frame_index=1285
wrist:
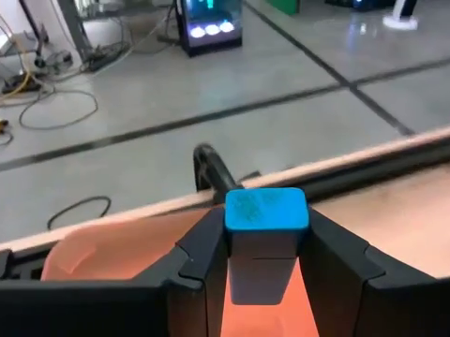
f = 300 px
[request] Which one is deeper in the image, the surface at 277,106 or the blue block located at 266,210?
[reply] the surface at 277,106
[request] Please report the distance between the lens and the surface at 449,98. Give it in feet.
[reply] about 6.1 feet
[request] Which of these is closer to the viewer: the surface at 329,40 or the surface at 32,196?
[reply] the surface at 32,196
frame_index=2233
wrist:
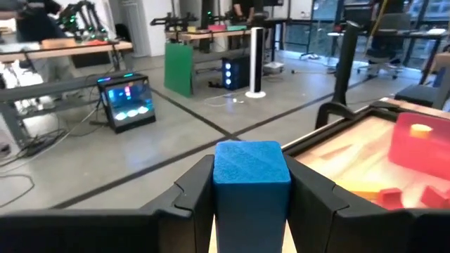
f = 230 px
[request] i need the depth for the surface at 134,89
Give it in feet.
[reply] about 7.8 feet
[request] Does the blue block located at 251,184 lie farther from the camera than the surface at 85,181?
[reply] no
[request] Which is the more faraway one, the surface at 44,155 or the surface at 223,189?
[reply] the surface at 44,155
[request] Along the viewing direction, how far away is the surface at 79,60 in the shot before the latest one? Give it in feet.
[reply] about 8.0 feet
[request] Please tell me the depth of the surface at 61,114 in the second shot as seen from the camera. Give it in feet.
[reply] about 9.0 feet
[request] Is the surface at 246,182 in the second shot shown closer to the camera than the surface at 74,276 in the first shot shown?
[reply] yes
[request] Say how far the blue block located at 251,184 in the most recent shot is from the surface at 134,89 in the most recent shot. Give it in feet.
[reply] about 8.3 feet
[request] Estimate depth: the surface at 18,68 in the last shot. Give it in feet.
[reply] about 8.1 feet
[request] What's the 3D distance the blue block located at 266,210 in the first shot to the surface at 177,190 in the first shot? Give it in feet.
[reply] about 4.4 feet
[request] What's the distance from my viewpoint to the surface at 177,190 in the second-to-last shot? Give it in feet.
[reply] about 4.6 feet
